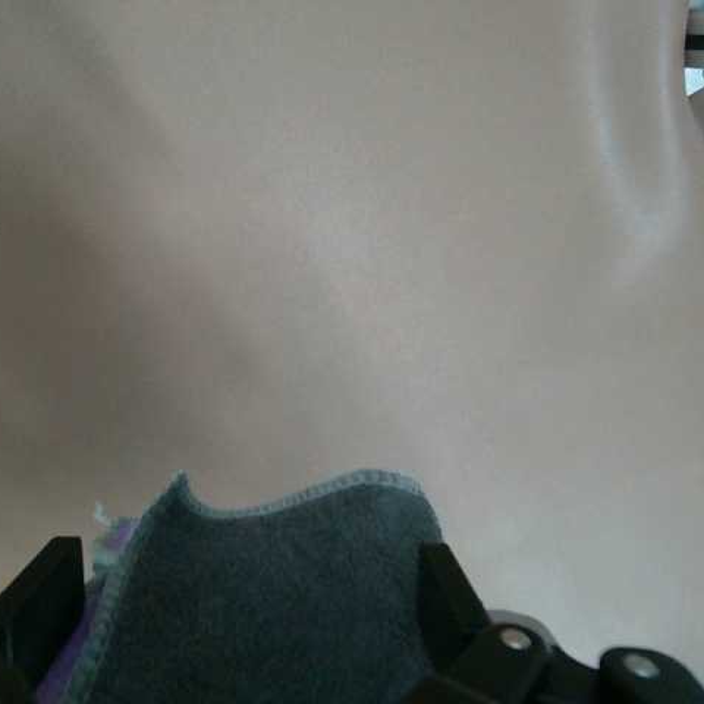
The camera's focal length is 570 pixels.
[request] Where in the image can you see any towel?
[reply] [270, 588]
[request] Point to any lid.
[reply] I don't see the lid anywhere in the frame.
